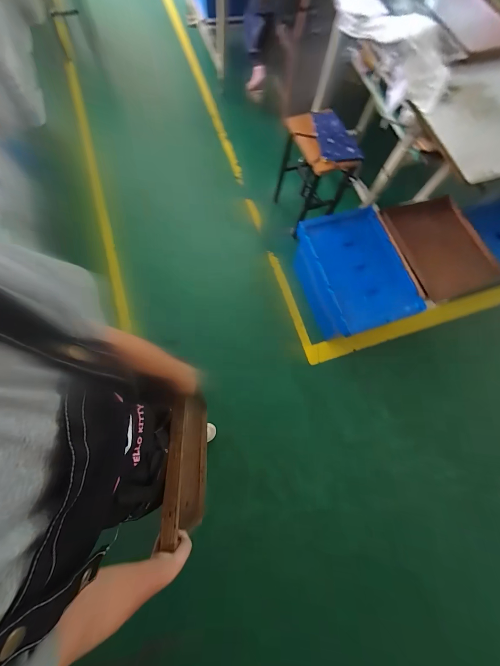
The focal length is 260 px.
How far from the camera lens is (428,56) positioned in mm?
822

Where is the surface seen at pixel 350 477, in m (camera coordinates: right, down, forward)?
(0.467, 0.672, 1.210)

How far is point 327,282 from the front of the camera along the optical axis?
1131mm

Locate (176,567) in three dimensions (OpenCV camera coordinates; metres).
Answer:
(-0.134, 0.428, 0.474)

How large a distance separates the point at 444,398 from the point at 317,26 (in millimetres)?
1927

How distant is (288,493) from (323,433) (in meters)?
0.324

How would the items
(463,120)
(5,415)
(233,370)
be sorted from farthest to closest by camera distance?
1. (233,370)
2. (463,120)
3. (5,415)

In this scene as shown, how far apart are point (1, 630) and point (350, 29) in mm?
1731

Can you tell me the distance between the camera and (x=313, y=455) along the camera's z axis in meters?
1.293

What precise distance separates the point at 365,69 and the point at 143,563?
1.823 m

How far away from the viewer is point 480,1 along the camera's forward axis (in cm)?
100.2

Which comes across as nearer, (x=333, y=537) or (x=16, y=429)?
(x=16, y=429)

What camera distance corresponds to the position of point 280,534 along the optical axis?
1.131 metres

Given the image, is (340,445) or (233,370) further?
(233,370)

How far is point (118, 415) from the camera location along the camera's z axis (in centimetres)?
38.6

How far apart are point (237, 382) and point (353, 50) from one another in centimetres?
160.8

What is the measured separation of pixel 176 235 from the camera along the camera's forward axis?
2290mm

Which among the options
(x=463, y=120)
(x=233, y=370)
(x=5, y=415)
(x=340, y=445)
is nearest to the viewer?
(x=5, y=415)

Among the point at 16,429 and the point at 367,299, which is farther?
the point at 367,299

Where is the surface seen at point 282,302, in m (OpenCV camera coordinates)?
(0.181, -0.166, 1.432)

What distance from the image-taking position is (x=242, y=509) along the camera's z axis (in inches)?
47.21

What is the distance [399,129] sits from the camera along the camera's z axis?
0.980 m

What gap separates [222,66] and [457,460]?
257.5 cm
